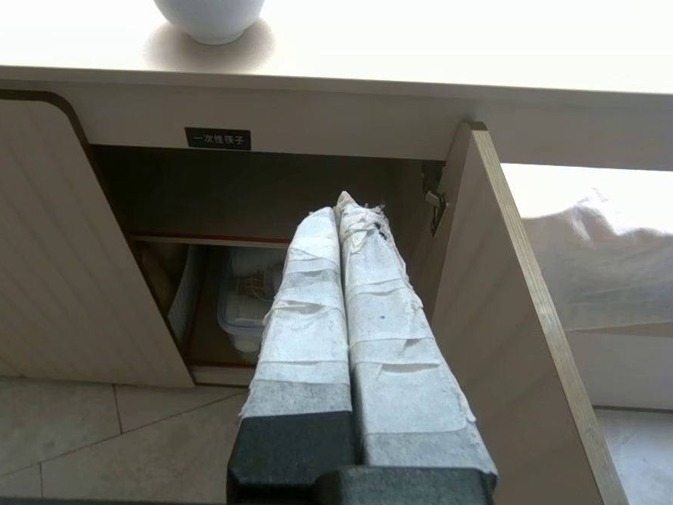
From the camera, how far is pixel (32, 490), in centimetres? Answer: 101.3 centimetres
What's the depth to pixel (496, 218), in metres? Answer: 0.401 metres
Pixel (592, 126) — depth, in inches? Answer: 18.5 inches
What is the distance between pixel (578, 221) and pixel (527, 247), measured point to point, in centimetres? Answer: 40.8 centimetres
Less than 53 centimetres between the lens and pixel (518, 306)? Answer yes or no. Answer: yes
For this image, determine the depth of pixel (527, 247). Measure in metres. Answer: 0.381 metres
